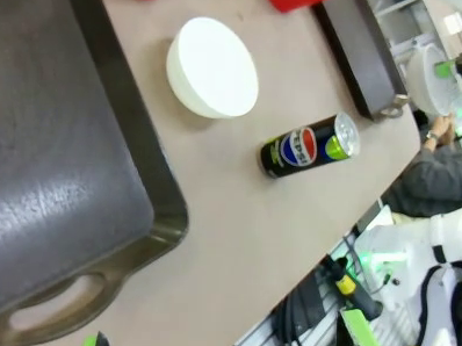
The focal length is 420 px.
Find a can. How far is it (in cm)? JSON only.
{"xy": [320, 143], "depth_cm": 43.8}
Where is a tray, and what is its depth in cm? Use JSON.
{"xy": [4, 174], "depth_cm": 30.1}
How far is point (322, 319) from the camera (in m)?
0.734
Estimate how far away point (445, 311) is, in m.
1.146
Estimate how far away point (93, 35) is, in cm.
37.9
